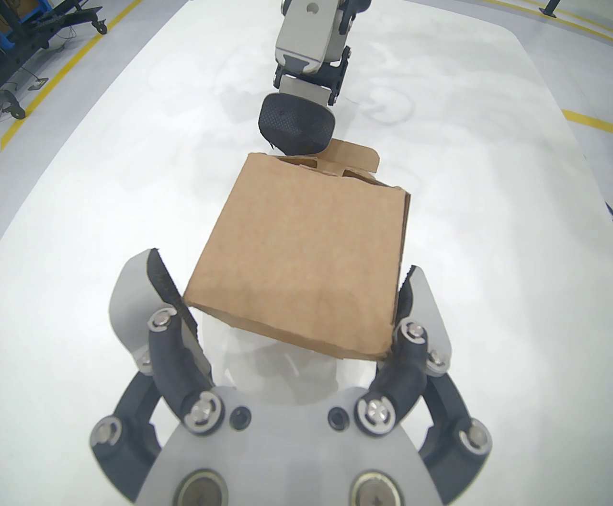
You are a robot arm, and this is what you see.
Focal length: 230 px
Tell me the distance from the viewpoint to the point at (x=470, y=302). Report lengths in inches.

6.7 inches

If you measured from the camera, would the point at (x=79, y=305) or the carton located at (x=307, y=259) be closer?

the carton located at (x=307, y=259)

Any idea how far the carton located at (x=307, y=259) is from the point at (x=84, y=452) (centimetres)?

18.4 centimetres

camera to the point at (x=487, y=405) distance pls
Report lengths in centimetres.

14.3 centimetres

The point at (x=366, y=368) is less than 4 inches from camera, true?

no

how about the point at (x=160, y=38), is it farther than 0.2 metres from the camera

yes

